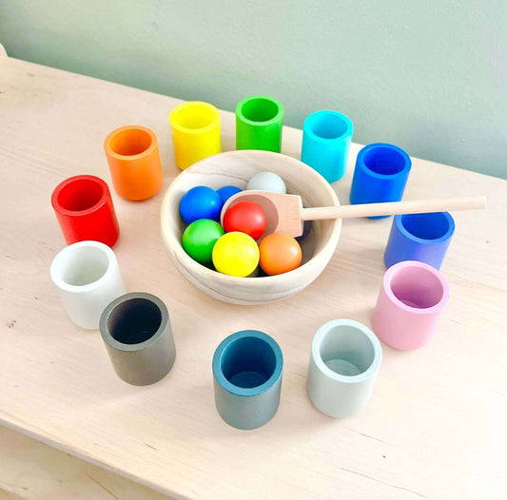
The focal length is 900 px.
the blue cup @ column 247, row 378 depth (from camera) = 54.4 cm
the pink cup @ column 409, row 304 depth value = 56.9 cm
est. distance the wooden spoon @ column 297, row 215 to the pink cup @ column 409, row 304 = 9.1 cm
